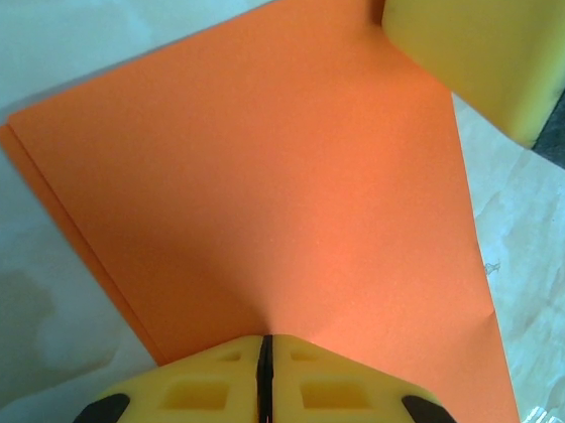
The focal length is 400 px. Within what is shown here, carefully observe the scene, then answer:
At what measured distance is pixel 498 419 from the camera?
200 millimetres

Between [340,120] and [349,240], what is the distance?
31mm

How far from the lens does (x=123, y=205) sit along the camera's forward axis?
6.6 centimetres

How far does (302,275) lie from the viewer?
0.095 meters

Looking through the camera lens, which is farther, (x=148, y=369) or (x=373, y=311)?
(x=373, y=311)

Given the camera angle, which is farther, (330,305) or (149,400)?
(330,305)

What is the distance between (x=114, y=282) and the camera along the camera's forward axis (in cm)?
6.8

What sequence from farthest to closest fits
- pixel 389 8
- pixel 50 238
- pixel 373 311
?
pixel 373 311 → pixel 389 8 → pixel 50 238

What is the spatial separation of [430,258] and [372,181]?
0.134 ft

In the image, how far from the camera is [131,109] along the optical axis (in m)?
0.063

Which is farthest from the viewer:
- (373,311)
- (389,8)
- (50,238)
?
(373,311)

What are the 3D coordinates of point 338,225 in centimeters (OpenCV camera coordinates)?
(1.4, 0.3, 9.8)

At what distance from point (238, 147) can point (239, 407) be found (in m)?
0.045

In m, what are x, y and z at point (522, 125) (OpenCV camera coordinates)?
(0.041, -0.015, 0.070)

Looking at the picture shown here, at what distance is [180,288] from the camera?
0.076 metres

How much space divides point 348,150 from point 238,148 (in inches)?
1.18

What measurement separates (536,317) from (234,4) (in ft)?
0.670

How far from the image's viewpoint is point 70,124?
2.27 inches

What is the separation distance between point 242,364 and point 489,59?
7.0 cm

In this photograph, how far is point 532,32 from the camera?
0.063 meters

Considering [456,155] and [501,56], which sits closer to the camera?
[501,56]

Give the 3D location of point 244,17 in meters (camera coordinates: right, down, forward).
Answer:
(-0.007, -0.035, 0.070)

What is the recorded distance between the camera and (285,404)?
0.062 metres
